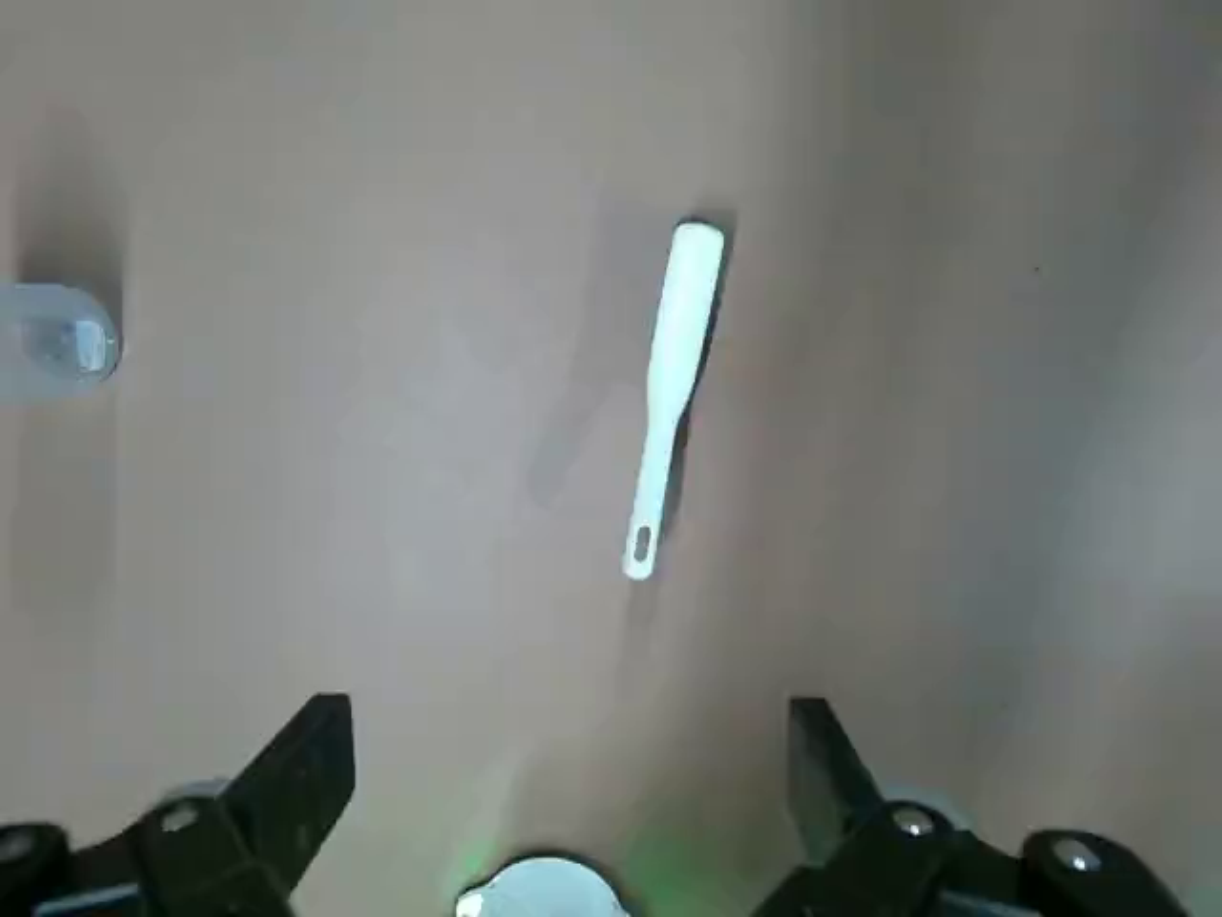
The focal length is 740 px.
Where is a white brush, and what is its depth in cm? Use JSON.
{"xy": [697, 247], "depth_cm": 55.8}
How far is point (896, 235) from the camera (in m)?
0.599
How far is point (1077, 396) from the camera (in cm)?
62.4
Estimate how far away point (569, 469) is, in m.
0.647
